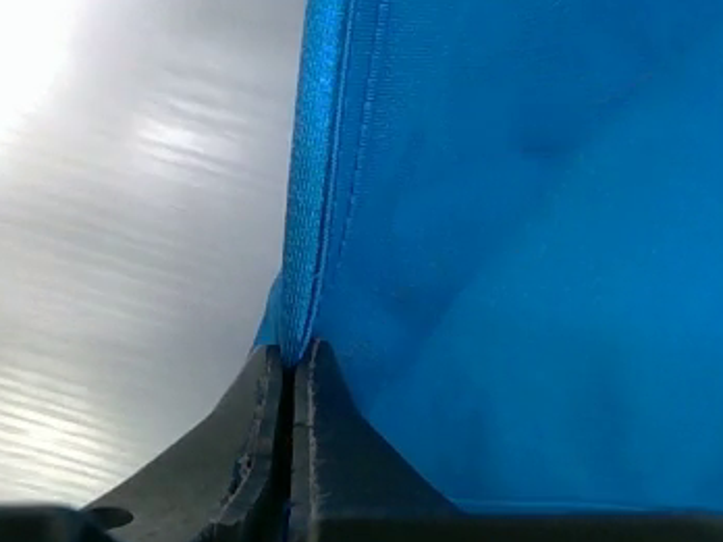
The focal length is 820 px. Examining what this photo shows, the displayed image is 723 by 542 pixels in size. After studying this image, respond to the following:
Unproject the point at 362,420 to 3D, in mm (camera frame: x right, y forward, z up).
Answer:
(0, 106, -19)

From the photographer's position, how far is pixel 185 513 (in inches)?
2.98

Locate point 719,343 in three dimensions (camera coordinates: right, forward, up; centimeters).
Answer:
(9.6, 22.5, -2.0)

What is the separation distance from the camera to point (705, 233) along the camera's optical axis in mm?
222

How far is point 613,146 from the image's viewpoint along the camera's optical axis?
0.714 ft

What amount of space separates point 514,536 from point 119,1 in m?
0.201

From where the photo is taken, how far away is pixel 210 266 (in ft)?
0.694

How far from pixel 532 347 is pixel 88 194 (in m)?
0.122

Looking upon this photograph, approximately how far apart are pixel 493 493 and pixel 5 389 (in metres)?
0.130

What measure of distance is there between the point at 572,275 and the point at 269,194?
3.25 inches

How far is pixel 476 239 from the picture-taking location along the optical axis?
214mm

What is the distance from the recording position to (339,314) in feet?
0.676

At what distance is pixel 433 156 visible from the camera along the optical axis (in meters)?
0.207

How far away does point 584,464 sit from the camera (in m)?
0.224

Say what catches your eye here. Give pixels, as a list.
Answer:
- doubled hem (316, 129)
